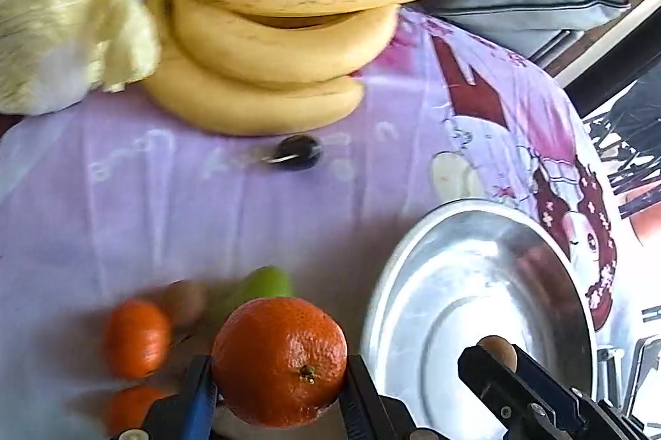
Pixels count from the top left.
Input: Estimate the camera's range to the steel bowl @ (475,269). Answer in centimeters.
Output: 25.6 cm
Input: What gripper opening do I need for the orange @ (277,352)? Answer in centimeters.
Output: 3.7 cm
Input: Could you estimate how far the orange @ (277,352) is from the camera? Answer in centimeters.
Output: 9.9 cm
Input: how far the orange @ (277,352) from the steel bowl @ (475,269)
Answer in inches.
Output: 8.4 in
